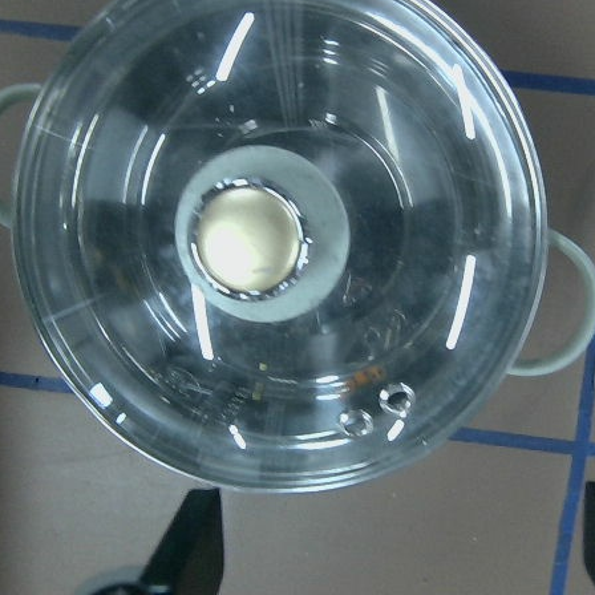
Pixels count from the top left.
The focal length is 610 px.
Can you tell me the distance from the gripper's fingers to the pot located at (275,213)? Answer in cm. Answer: 10.7 cm
